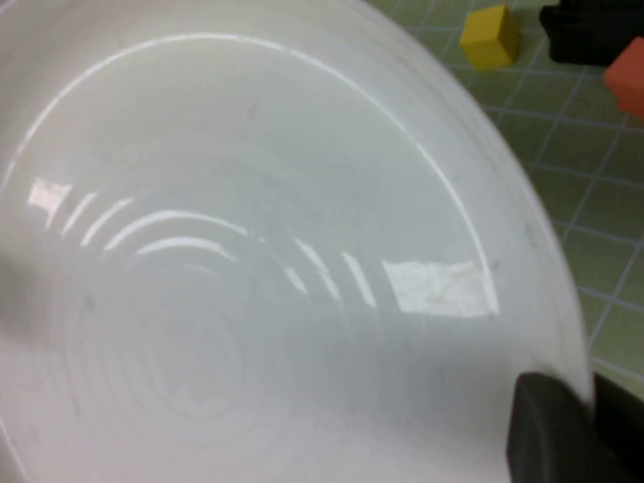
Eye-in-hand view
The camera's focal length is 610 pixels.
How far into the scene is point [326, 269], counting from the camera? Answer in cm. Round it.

About 15 centimetres from the camera.

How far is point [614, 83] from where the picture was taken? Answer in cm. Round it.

I'd estimate 41 centimetres.

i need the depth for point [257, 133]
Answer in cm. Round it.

16 centimetres, roughly.

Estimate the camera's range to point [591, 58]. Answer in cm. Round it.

Around 44 centimetres.

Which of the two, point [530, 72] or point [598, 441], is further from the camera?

My answer is point [530, 72].

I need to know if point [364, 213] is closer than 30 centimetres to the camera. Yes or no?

yes

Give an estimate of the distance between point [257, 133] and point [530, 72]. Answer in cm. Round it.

37 centimetres or so.

